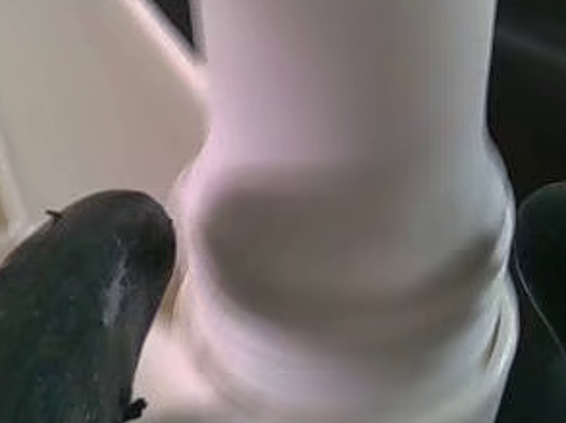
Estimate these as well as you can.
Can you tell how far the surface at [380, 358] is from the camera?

About 0.097 m.

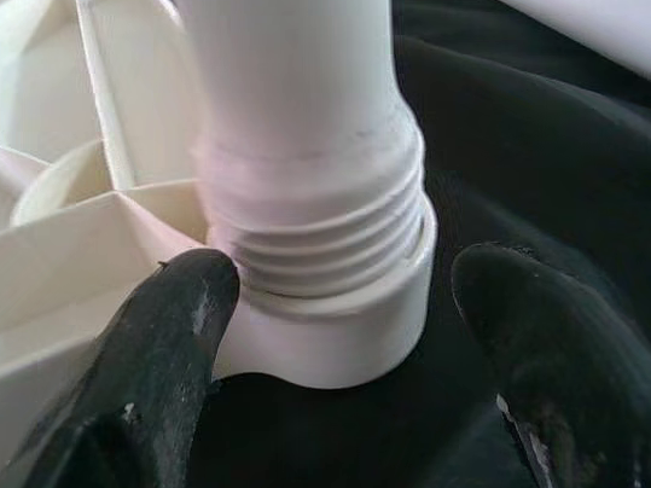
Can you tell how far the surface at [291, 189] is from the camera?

About 0.084 m.

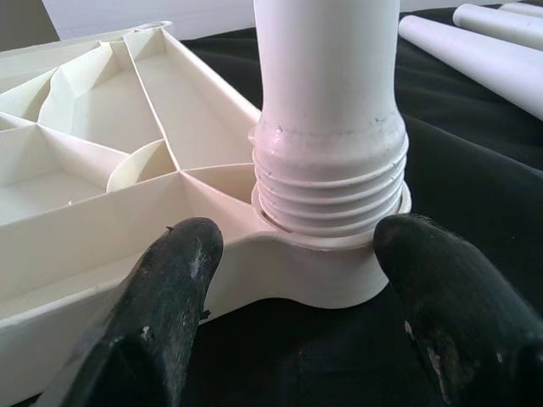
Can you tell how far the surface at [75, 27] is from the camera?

About 0.516 m.

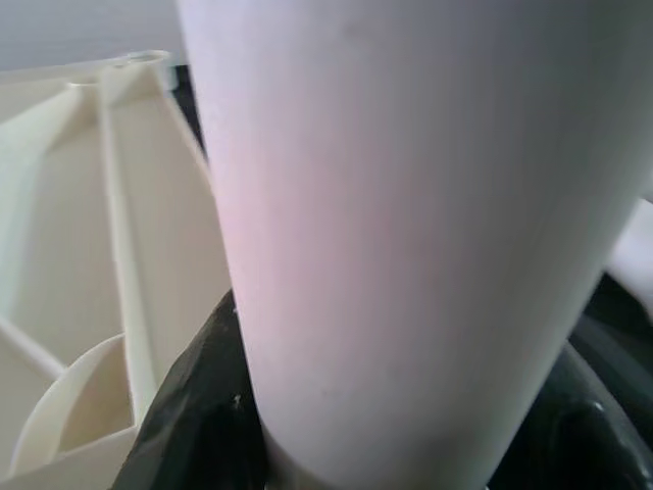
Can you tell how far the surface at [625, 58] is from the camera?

About 0.040 m.

